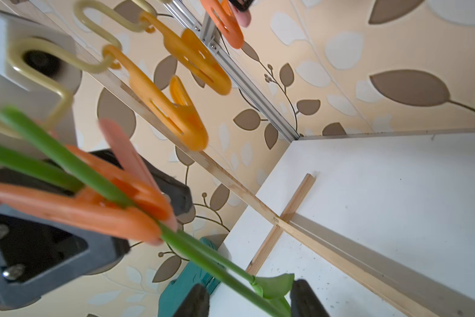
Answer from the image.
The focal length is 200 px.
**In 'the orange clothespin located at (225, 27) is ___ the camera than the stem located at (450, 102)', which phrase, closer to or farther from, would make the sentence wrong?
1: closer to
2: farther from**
2

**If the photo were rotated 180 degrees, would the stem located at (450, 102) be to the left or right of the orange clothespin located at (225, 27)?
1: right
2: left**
2

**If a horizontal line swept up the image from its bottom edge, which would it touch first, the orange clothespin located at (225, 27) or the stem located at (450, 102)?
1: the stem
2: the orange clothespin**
1

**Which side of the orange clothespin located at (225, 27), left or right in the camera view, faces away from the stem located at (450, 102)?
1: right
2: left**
2

